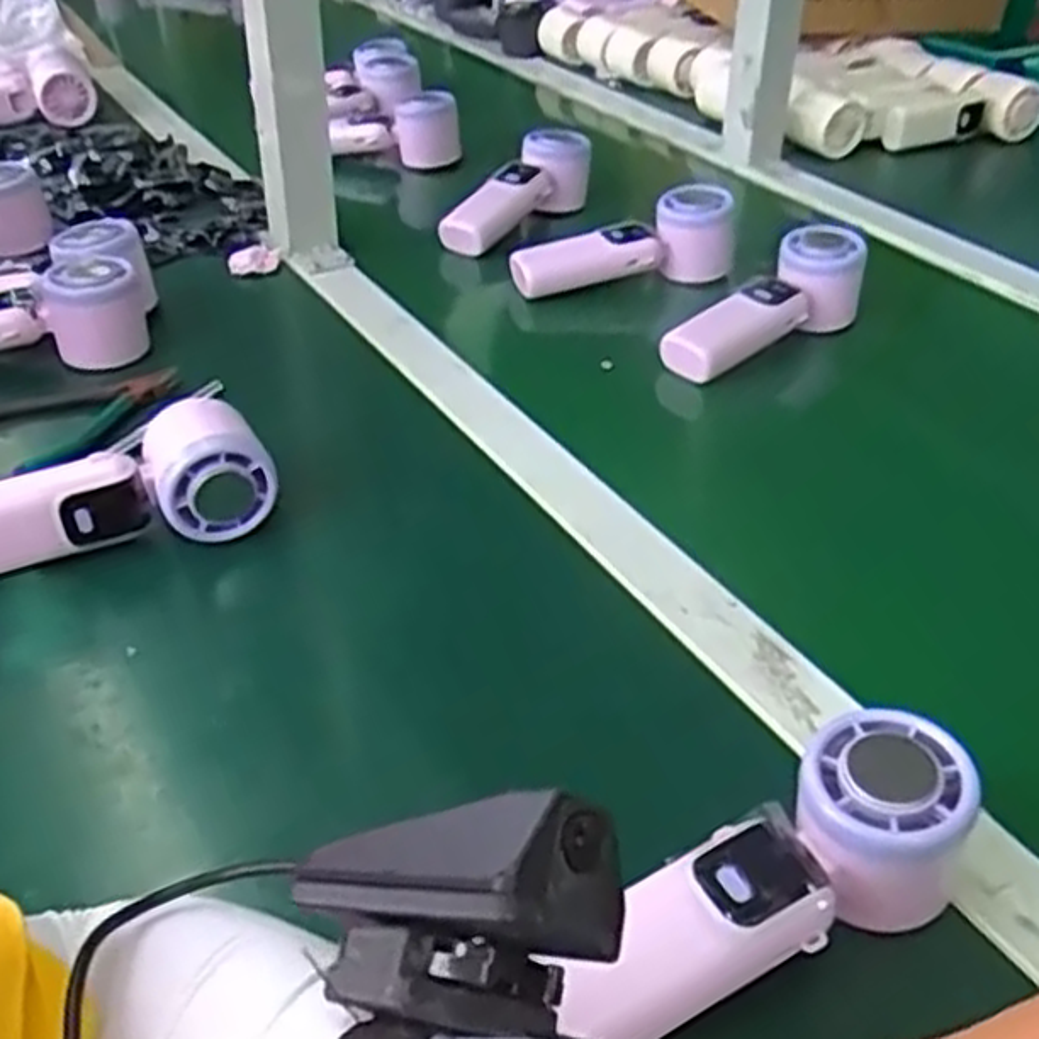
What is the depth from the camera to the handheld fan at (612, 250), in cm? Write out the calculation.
Opposite edges: (511, 254), (735, 232)
Actual size parallel to the image plane ≈ 16.5 cm
Size in the image = sqrt((735 - 511)^2 + (254 - 232)^2) = 225 px
Focal length ≈ 1110 px
Distance = focal length * actual size / size in the image = 1110 * 16.5 / 225 = 81.4 cm
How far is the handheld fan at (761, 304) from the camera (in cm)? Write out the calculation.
Opposite edges: (689, 382), (864, 237)
Actual size parallel to the image plane ≈ 15.1 cm
Size in the image = sqrt((864 - 689)^2 + (382 - 237)^2) = 227 px
Distance = focal length * actual size / size in the image = 1110 * 15.1 / 227 = 73.8 cm
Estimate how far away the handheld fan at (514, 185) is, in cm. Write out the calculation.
Opposite edges: (465, 257), (586, 136)
Actual size parallel to the image plane ≈ 13.9 cm
Size in the image = sqrt((586 - 465)^2 + (257 - 136)^2) = 171 px
Distance = focal length * actual size / size in the image = 1110 * 13.9 / 171 = 90.2 cm
